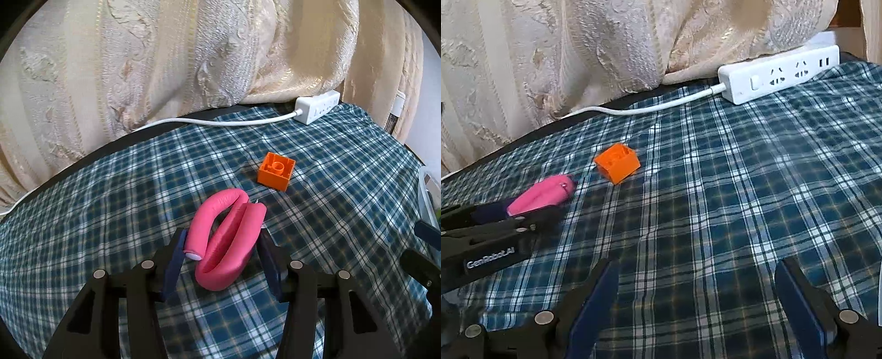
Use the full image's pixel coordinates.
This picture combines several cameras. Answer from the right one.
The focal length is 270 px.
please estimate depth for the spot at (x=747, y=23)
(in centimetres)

It's roughly 28.5 centimetres from the lens.

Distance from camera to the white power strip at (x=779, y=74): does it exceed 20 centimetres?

yes

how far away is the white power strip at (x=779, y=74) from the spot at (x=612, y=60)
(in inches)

Looks like 8.7 inches.

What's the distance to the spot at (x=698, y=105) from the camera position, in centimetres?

33.3 centimetres, roughly.

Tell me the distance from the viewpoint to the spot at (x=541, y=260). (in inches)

Looks like 8.3 inches.

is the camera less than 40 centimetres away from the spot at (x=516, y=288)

yes

